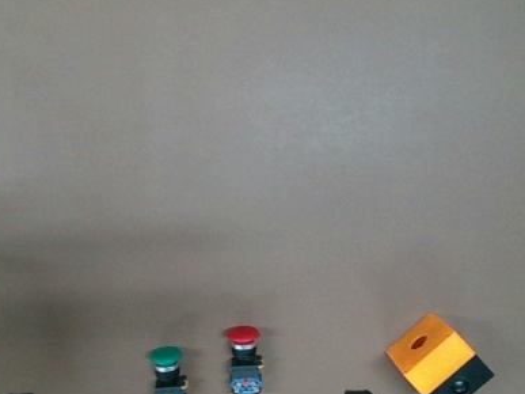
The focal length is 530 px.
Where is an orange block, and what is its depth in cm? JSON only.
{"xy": [430, 351], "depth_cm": 55.7}
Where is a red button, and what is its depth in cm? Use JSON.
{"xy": [240, 336], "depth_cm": 60.8}
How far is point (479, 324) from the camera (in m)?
0.622
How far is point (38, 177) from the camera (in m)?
0.623
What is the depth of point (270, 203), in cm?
61.7
